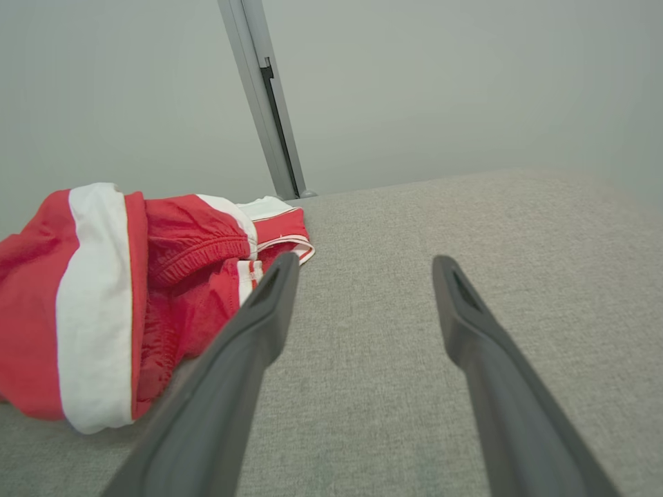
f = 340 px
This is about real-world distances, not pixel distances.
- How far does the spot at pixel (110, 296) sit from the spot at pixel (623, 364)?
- Roughly 275 millimetres.
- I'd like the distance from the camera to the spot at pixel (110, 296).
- Roughly 183 millimetres.
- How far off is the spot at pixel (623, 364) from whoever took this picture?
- Roughly 164 millimetres.
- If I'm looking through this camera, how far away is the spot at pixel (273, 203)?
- Roughly 432 millimetres.
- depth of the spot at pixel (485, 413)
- Roughly 65 millimetres.
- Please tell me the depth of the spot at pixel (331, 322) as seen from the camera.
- Roughly 227 millimetres.
